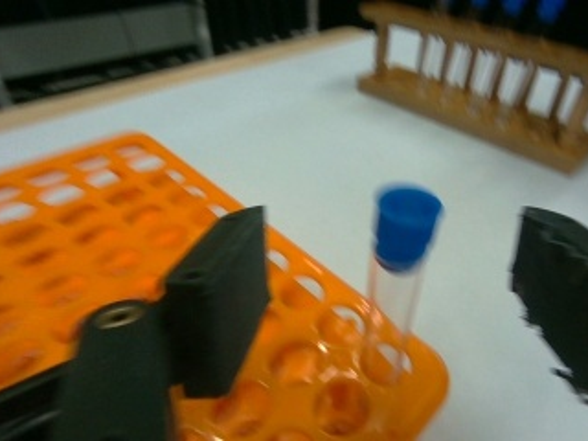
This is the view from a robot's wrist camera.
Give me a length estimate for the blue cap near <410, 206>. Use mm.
21 millimetres
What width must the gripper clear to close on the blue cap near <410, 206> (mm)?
13 millimetres
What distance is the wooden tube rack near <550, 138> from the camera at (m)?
0.353 metres
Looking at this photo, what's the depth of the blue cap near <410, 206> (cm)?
10.0 centimetres
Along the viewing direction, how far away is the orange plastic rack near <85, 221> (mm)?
190 millimetres
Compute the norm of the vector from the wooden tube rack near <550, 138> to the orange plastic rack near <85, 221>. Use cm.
35.1 centimetres
